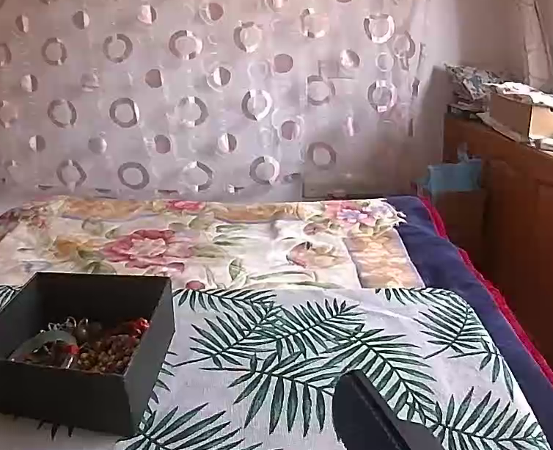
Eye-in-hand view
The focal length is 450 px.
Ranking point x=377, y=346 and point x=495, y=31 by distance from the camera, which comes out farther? point x=495, y=31
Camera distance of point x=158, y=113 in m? 2.08
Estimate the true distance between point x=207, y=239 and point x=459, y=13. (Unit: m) 1.77
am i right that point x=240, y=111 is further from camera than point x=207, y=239 yes
